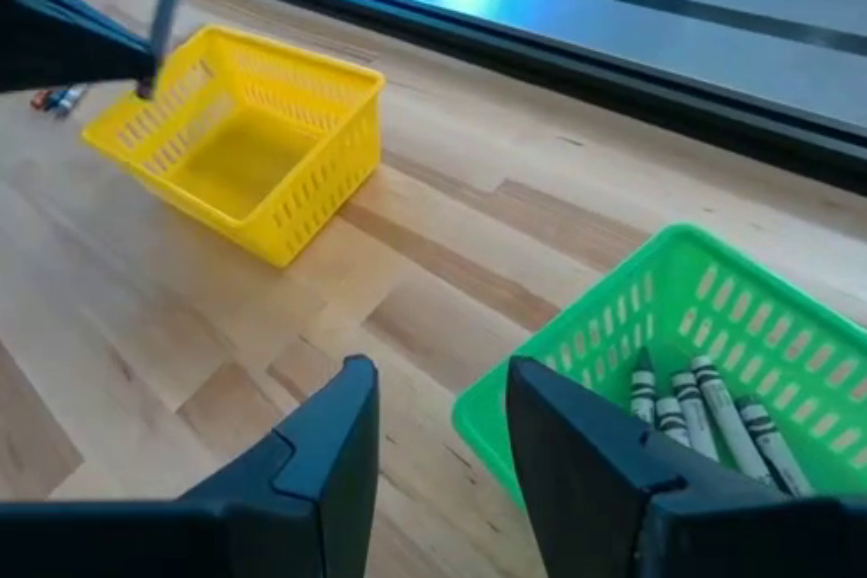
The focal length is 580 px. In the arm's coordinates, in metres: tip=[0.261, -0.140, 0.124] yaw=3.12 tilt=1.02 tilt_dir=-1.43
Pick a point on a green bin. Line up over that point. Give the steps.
Green bin: pixel (740, 318)
Spot straight below the gripper: (516, 538)
Error right in the picture ≈ 0.091 m
Error up in the picture ≈ 0.061 m
Picture right, in the arm's axes = (cos(yaw), sin(yaw)) = (cos(3.12), sin(3.12)) = (-1.000, 0.022)
Picture up, in the arm's axes = (-sin(yaw), cos(yaw)) = (-0.022, -1.000)
Move = error right × picture right + error up × picture up = 0.091 × (-1.000, 0.022) + 0.061 × (-0.022, -1.000) = (-0.092, -0.059) m
New position = tip + move = (0.261, -0.140) + (-0.092, -0.059) = (0.169, -0.199) m
Length of the move = √((-0.092)² + (-0.059)²) = 0.109 m
Already lined up (within 0.02 m)? 0.109 ≥ 0.02, so no
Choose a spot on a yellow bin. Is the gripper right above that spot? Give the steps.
Yellow bin: pixel (252, 132)
Spot straight below the gripper: (516, 538)
Error right in the picture ≈ -0.142 m
Error up in the picture ≈ 0.258 m
Picture right, in the arm's axes = (cos(yaw), sin(yaw)) = (cos(3.12), sin(3.12)) = (-1.000, 0.022)
Picture up, in the arm's axes = (-sin(yaw), cos(yaw)) = (-0.022, -1.000)
Move = error right × picture right + error up × picture up = -0.142 × (-1.000, 0.022) + 0.258 × (-0.022, -1.000) = (0.136, -0.261) m
New position = tip + move = (0.261, -0.140) + (0.136, -0.261) = (0.397, -0.401) m
Length of the move = √(0.136² + (-0.261)²) = 0.294 m
Lined up (within 0.02 m)? 0.294 ≥ 0.02, so no
